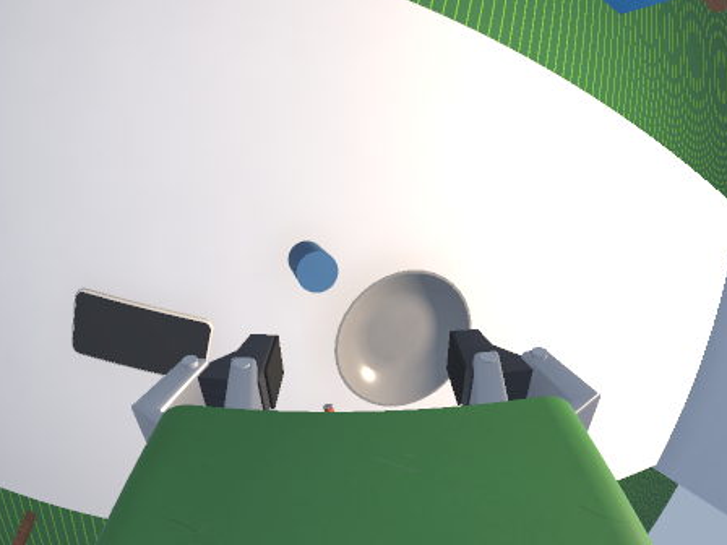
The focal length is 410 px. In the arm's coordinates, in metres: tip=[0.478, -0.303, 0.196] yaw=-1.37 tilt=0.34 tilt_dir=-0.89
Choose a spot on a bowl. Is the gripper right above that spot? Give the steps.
Bowl: at (400, 338)
Going straight down, the gripper lands at: (276, 232)
Offset right in the picture ~ 0.123 m
Offset up in the picture ~ -0.123 m
Picture right, in the arm's axes = (cos(yaw), sin(yaw)) = (cos(-1.37), sin(-1.37)) = (0.199, -0.980)
Picture up, in the arm's axes = (-sin(yaw), cos(yaw)) = (0.980, 0.199)
Move = offset right * picture right + offset up * picture up = 0.123 * (0.199, -0.980) + (-0.123) * (0.980, 0.199) = (-0.096, -0.145) m
New position = tip + move = (0.478, -0.303) + (-0.096, -0.145) = (0.382, -0.448) m
Distance to move = sqrt((-0.096)**2 + (-0.145)**2) = 0.174 m
Lined up (within 0.02 m)? 0.174 >= 0.02, so no
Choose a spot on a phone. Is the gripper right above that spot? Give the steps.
Phone: at (137, 333)
Going straight down, the gripper lands at: (276, 232)
Offset right in the picture ~ -0.145 m
Offset up in the picture ~ -0.086 m
Picture right, in the arm's axes = (cos(yaw), sin(yaw)) = (cos(-1.37), sin(-1.37)) = (0.199, -0.980)
Picture up, in the arm's axes = (-sin(yaw), cos(yaw)) = (0.980, 0.199)
Move = offset right * picture right + offset up * picture up = -0.145 * (0.199, -0.980) + (-0.086) * (0.980, 0.199) = (-0.113, 0.125) m
New position = tip + move = (0.478, -0.303) + (-0.113, 0.125) = (0.365, -0.178) m
Distance to move = sqrt((-0.113)**2 + 0.125**2) = 0.169 m
Lined up (within 0.02 m)? 0.169 >= 0.02, so no
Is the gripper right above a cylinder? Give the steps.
Cylinder: at (312, 266)
Going straight down, the gripper lands at: (276, 232)
Offset right in the picture ~ 0.023 m
Offset up in the picture ~ -0.023 m
Picture right, in the arm's axes = (cos(yaw), sin(yaw)) = (cos(-1.37), sin(-1.37)) = (0.199, -0.980)
Picture up, in the arm's axes = (-sin(yaw), cos(yaw)) = (0.980, 0.199)
Move = offset right * picture right + offset up * picture up = 0.023 * (0.199, -0.980) + (-0.023) * (0.980, 0.199) = (-0.018, -0.027) m
New position = tip + move = (0.478, -0.303) + (-0.018, -0.027) = (0.460, -0.330) m
Distance to move = sqrt((-0.018)**2 + (-0.027)**2) = 0.032 m
Lined up (within 0.02 m)? 0.032 >= 0.02, so no
